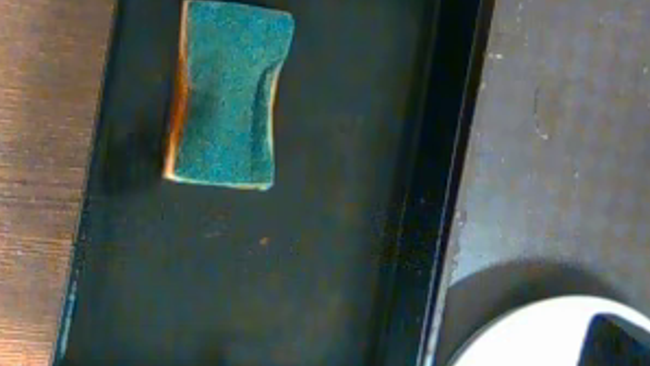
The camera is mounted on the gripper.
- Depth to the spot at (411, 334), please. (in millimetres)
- Its depth is about 411 millimetres.
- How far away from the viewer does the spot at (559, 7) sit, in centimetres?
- 44.5 centimetres, roughly.
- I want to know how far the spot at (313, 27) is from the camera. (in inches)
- 15.4 inches or so.
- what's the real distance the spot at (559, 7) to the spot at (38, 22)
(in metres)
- I get 0.308 metres.
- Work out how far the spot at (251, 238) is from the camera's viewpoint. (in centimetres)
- Approximately 39.5 centimetres.
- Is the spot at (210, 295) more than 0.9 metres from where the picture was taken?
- No
